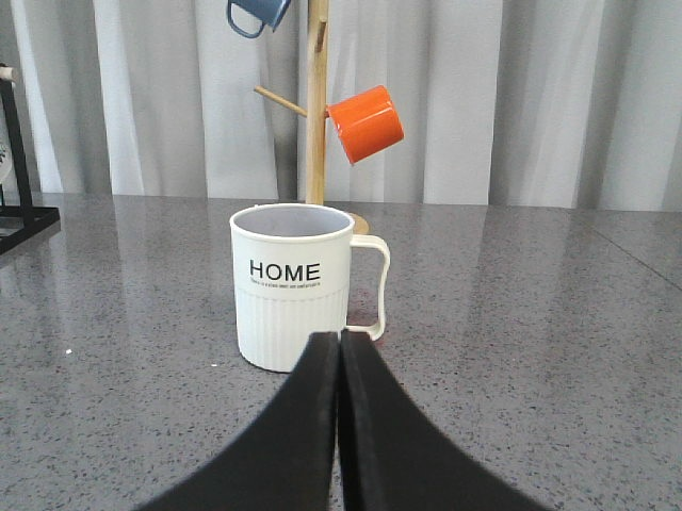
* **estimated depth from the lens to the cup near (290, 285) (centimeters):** 32.4
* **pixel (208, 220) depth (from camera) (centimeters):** 65.4
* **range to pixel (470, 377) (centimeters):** 35.3
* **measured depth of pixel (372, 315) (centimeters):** 43.3
